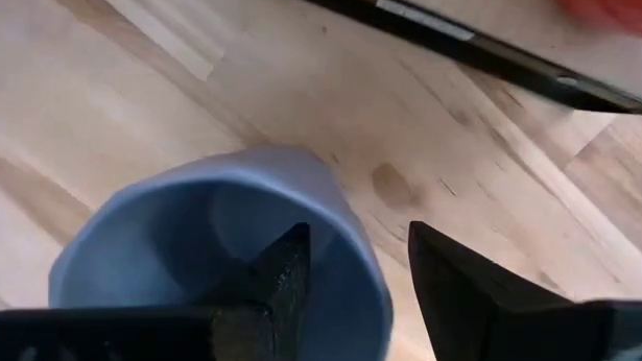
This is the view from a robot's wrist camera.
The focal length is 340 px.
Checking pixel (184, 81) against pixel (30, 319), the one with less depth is pixel (30, 319).
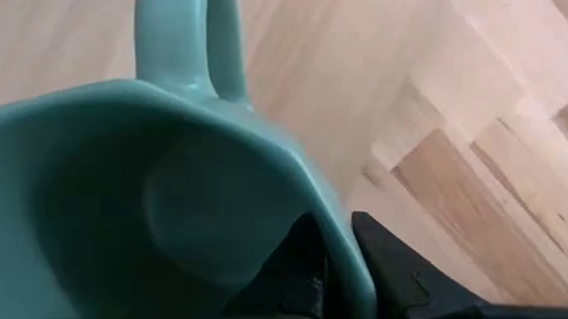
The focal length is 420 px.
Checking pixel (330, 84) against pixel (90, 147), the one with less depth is pixel (90, 147).
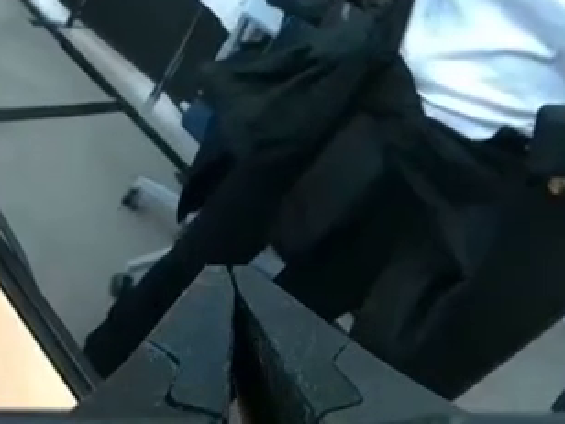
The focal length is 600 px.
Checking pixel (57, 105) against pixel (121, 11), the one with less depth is pixel (57, 105).
